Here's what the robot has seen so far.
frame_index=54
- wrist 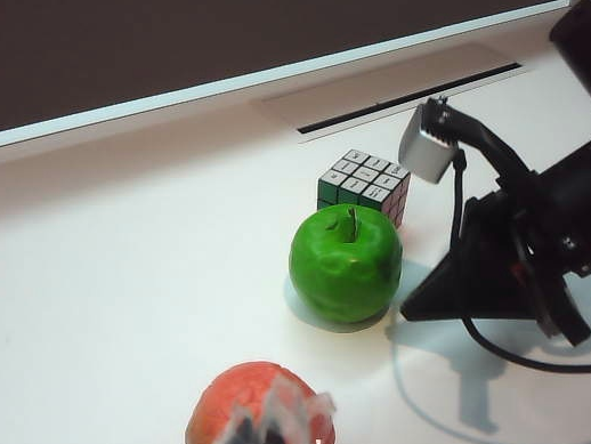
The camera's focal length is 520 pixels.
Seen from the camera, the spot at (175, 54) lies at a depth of 580 millimeters.
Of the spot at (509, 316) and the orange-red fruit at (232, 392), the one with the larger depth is the spot at (509, 316).
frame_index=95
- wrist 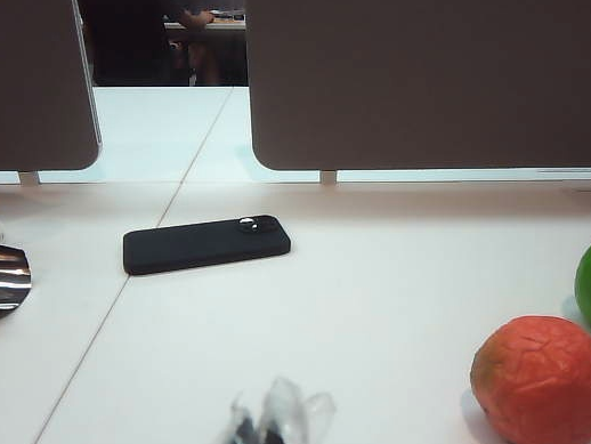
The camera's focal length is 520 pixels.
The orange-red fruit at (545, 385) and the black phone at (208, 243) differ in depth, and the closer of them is the orange-red fruit.
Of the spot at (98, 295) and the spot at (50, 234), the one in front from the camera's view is the spot at (98, 295).
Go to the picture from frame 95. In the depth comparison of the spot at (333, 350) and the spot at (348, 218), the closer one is the spot at (333, 350).
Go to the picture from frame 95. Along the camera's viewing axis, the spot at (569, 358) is 266 millimeters out.
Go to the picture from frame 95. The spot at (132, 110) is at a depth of 1120 millimeters.
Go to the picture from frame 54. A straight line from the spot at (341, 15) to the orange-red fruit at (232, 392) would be 551 millimeters long.
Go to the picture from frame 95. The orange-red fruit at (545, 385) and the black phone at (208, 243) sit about 342 millimeters from each other.
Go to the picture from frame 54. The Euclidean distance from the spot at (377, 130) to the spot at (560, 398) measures 348 millimeters.
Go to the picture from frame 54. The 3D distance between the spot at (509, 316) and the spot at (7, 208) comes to 424 millimeters.
